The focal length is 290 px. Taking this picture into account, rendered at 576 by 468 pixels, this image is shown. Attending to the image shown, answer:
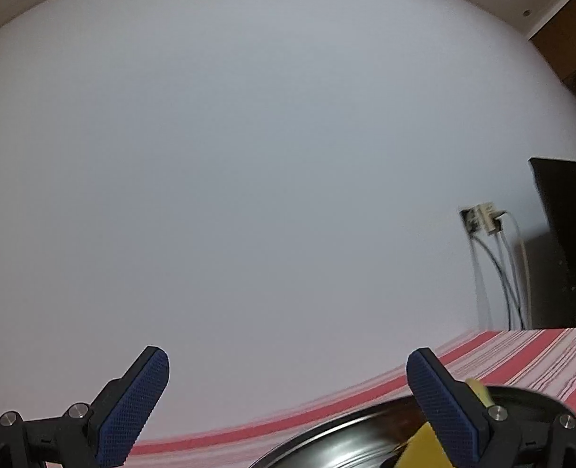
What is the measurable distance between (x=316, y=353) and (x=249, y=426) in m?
0.184

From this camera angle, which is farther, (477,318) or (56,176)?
(477,318)

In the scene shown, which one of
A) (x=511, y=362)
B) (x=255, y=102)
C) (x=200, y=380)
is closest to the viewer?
(x=511, y=362)

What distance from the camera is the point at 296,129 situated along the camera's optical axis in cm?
61.2

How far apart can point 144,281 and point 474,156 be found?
2.902 ft

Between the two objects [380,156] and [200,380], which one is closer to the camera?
[200,380]

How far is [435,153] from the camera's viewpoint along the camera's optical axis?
0.672 m

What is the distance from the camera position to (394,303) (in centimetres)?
55.8

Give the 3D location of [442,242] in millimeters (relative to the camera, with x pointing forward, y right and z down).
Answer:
(615, 358, 13)

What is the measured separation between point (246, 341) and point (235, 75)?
59.0cm

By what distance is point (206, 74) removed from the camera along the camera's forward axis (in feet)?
1.998

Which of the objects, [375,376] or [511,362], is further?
[375,376]

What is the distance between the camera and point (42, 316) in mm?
422

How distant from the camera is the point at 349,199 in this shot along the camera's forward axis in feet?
1.953

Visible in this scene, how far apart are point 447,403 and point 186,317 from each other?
48.5 cm

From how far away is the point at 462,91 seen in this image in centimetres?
76.5

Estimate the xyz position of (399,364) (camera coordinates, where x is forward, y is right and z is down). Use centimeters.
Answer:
(52.9, 23.1, 26.6)

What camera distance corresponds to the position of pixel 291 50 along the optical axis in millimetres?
669

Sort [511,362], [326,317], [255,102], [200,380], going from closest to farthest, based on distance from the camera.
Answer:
[511,362] < [200,380] < [326,317] < [255,102]

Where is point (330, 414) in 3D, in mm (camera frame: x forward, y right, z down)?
(393, 67, 281)

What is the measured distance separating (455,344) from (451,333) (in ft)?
0.133

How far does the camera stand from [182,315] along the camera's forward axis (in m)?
0.483

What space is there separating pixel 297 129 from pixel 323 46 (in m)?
0.318
